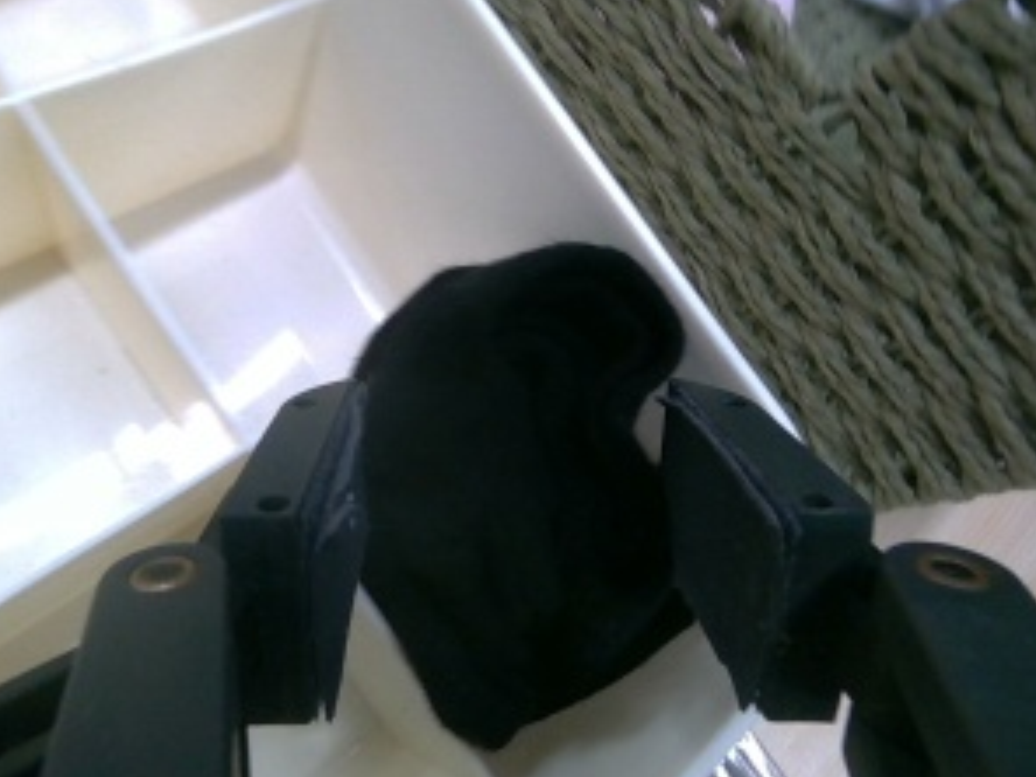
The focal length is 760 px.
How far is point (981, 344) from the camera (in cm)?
14.6
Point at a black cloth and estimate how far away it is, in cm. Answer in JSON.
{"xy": [516, 365], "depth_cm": 11.2}
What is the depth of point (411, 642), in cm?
10.8
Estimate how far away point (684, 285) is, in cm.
11.0
